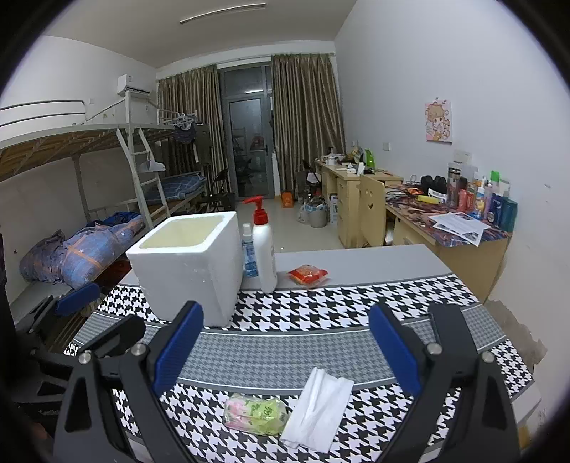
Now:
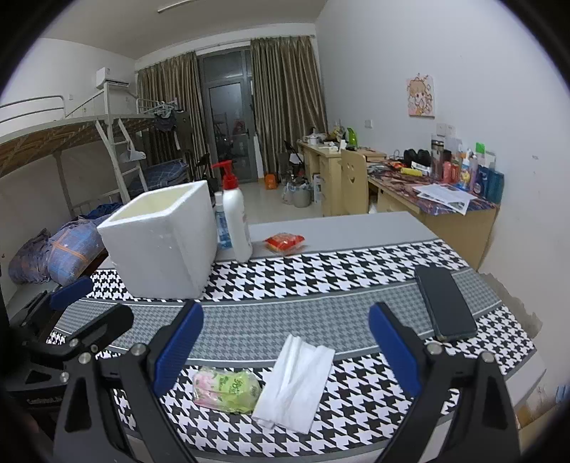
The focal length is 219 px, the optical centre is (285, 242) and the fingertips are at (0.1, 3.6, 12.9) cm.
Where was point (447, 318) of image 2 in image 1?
[452, 345]
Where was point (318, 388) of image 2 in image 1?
[338, 415]
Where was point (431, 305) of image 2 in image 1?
[440, 338]
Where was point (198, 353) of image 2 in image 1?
[227, 380]
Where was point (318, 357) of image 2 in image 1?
[339, 387]
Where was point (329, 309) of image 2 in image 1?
[350, 343]
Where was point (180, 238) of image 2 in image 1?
[213, 272]
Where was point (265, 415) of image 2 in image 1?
[291, 437]
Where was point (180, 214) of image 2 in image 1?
[214, 249]
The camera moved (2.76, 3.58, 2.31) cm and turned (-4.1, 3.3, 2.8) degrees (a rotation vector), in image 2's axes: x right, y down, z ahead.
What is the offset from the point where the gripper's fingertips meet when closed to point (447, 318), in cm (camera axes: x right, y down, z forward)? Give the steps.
Match in image 1: (452, 345)
Lens distortion: too large to triangulate
Depth ≈ 23.9 cm
Right of the camera ≈ 23.6 cm
Down from the camera ≈ 11.0 cm
Offset = (right, down, depth) - fingertips = (23.6, 11.0, 23.9) - (0.1, 3.6, 12.9) = (23.5, 7.4, 11.0) cm
Between the fingers? no
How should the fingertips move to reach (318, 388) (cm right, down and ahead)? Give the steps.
Match in image 1: (338, 415)
Lens distortion: too large to triangulate
Depth ≈ 20.1 cm
Right of the camera ≈ 3.6 cm
Down from the camera ≈ 16.2 cm
Offset = (right, down, depth) - fingertips = (3.6, 16.2, 20.1) - (0.1, 3.6, 12.9) = (3.5, 12.6, 7.2) cm
Between the fingers? no
